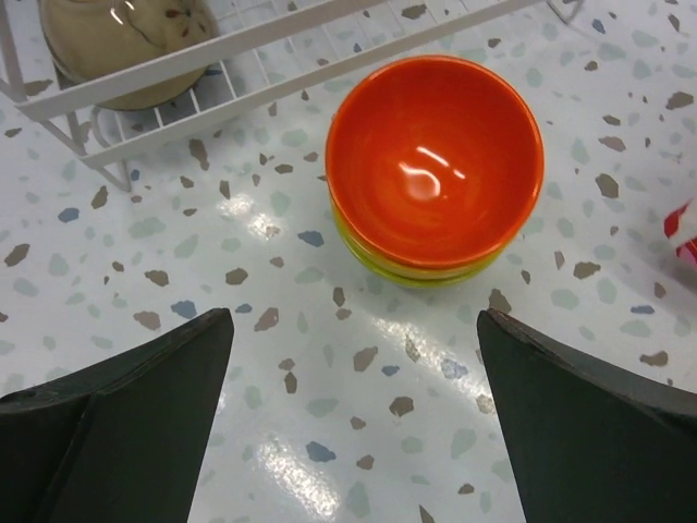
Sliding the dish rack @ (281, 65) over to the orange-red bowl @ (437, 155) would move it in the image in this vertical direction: down.
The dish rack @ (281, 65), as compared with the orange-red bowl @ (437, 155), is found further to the left in the image.
